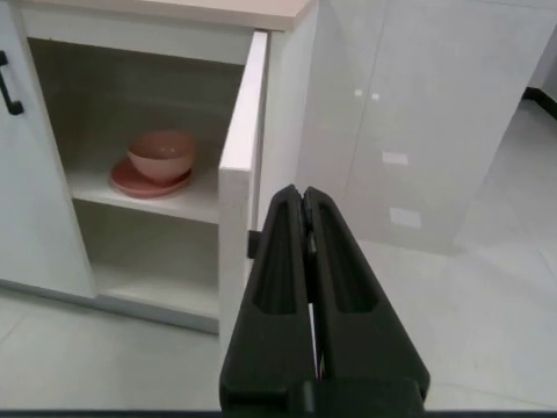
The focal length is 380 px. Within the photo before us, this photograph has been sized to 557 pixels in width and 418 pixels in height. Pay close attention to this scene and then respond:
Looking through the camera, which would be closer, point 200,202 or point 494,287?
point 200,202

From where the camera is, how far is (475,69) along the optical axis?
1045 millimetres

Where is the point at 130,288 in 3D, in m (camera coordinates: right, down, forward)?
(-0.373, 0.201, 0.950)

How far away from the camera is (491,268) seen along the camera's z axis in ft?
4.277

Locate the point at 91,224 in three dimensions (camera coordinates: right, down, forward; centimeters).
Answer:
(-54.8, 4.7, 109.9)

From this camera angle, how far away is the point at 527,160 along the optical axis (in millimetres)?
1917

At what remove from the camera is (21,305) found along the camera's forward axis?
101.6 cm

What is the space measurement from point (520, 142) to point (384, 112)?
134.7cm

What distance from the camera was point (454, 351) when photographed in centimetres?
104.3

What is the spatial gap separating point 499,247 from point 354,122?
2.410ft

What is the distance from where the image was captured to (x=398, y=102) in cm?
113.5

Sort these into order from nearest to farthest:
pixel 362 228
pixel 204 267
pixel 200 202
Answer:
pixel 200 202 → pixel 204 267 → pixel 362 228

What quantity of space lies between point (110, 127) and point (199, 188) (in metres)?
0.385

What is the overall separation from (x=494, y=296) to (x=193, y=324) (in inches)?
37.00

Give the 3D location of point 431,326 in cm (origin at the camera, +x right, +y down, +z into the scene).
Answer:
(44.3, 34.4, 110.2)

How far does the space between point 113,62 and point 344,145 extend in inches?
29.33

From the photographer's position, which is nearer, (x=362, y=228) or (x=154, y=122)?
(x=154, y=122)

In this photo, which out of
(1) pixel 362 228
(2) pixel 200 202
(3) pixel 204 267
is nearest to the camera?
(2) pixel 200 202

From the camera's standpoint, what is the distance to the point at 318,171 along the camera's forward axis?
1.316 metres

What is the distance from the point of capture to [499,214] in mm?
1547

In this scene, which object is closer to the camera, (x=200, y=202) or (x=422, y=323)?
(x=200, y=202)

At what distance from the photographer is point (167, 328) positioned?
3.256 ft

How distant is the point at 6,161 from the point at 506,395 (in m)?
1.274
